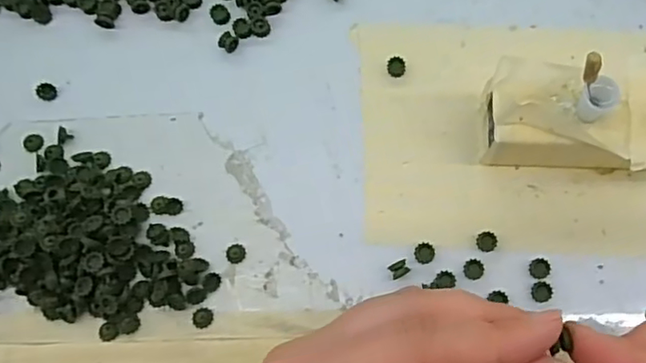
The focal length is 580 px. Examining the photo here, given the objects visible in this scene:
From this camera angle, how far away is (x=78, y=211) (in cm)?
25.9

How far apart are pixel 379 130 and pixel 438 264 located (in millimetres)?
67

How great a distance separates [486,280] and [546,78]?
8.9cm

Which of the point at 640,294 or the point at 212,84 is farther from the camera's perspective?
the point at 212,84

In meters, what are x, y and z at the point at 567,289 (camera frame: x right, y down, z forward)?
(0.105, 0.047, 0.237)

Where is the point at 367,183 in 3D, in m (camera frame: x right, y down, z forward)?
(0.021, 0.001, 0.260)

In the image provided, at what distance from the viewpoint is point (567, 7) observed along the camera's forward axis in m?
0.27

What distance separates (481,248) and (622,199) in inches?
2.69

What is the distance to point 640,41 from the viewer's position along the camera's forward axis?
0.26 m

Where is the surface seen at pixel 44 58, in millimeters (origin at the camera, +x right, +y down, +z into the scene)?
(-127, -58, 294)

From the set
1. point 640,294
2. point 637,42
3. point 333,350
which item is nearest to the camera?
point 333,350

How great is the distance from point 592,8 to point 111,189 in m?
0.24

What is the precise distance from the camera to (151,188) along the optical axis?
271 millimetres

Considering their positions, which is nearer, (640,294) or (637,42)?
(640,294)

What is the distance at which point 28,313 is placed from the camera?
0.26m

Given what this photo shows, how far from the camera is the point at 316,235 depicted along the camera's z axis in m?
0.26

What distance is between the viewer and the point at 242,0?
28.6 centimetres

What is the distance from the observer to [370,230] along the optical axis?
10.03 inches

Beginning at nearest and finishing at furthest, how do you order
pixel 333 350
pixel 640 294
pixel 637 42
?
pixel 333 350
pixel 640 294
pixel 637 42

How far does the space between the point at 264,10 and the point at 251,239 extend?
110 mm

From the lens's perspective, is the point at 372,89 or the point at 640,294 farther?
the point at 372,89

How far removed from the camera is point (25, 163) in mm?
279

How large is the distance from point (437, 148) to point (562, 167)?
5.8 cm
